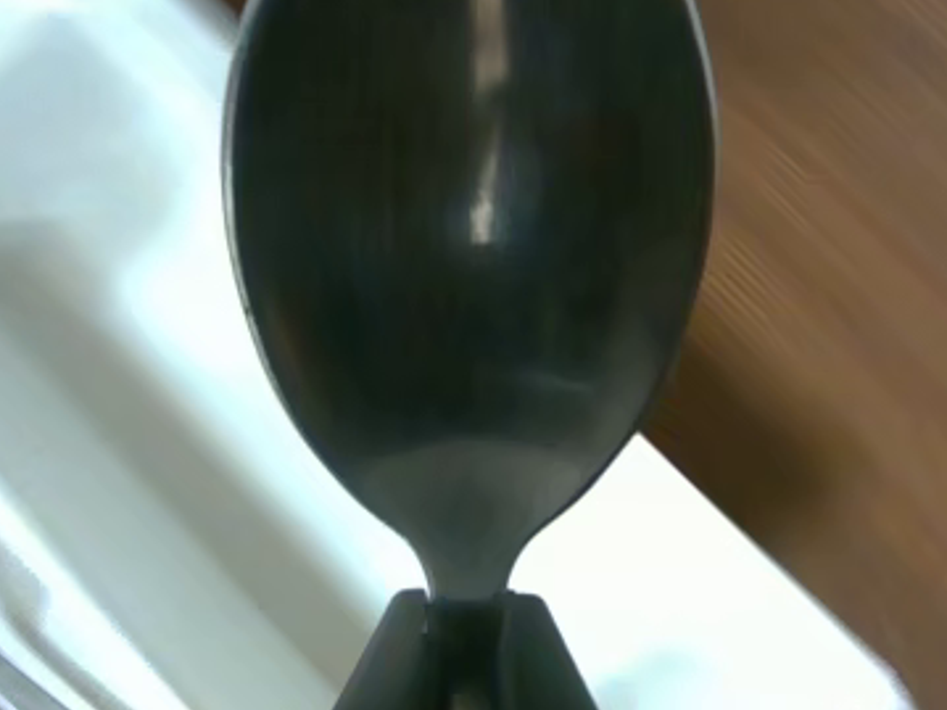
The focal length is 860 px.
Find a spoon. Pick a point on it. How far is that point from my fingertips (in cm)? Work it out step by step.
Where the fingertips would meet: at (460, 636), depth: about 9.5 cm
Spoon: at (473, 112), depth: about 8.7 cm
Ahead = object depth - fingertip depth = 8.7 - 9.5 = -0.8 cm
Right of the fingertips: about 0.1 cm
Down from the fingertips: about -5.6 cm
Distance = sqrt(ahead^2 + right^2 + down^2) = sqrt((-0.8)^2 + 0.1^2 + (-5.6)^2) = 5.7 cm
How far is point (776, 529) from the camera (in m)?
0.237
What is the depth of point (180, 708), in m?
0.233
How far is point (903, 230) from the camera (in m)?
0.250
